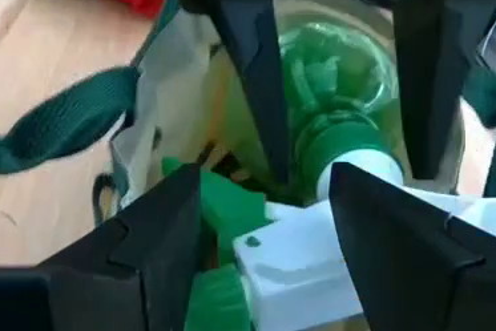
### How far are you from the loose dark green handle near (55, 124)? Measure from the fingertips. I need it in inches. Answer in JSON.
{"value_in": 2.9}

